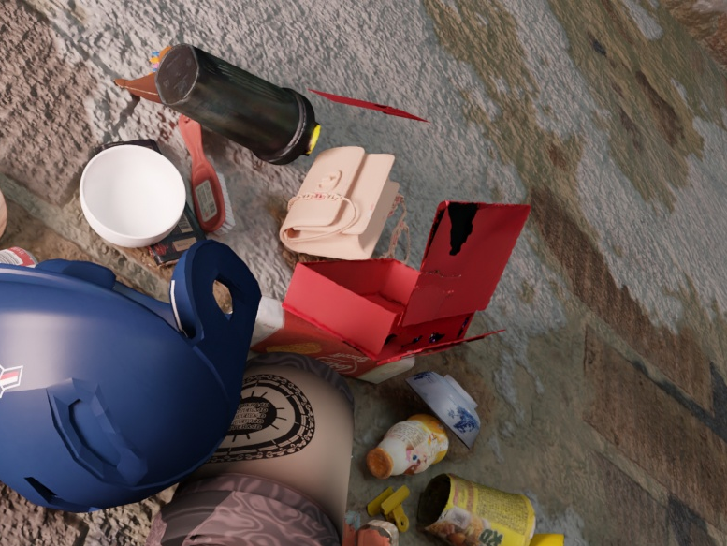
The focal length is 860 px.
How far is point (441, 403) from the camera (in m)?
1.018
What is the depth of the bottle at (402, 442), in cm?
99.2
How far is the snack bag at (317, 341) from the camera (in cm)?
97.2
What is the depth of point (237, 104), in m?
0.972
